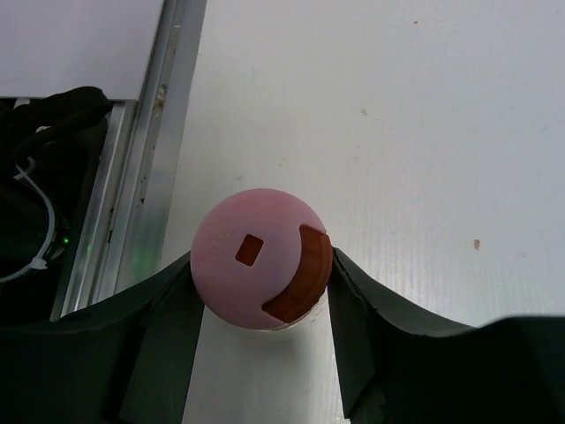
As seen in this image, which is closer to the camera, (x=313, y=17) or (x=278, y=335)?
(x=278, y=335)

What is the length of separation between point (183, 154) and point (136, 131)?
0.05 meters

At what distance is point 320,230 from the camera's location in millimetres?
115

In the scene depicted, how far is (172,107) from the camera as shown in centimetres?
27.0

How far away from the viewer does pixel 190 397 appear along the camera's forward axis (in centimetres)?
20.2

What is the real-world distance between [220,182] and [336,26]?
0.16m

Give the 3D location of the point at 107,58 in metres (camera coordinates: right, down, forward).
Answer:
(-0.139, -0.125, 0.270)

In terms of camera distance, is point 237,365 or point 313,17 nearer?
point 237,365

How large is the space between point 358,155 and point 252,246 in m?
0.16

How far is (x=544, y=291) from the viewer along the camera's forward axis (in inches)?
8.39

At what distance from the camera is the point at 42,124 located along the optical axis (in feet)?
0.66

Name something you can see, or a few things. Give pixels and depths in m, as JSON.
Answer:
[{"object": "pink bottle", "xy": [256, 256], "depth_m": 0.111}]

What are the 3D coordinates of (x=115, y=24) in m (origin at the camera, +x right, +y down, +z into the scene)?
(-0.138, -0.159, 0.282)

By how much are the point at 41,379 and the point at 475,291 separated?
0.23 m

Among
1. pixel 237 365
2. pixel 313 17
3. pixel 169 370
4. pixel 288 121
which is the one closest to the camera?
pixel 169 370

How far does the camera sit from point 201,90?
0.872ft

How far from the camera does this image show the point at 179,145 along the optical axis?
0.845 feet

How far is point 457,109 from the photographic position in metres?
0.25
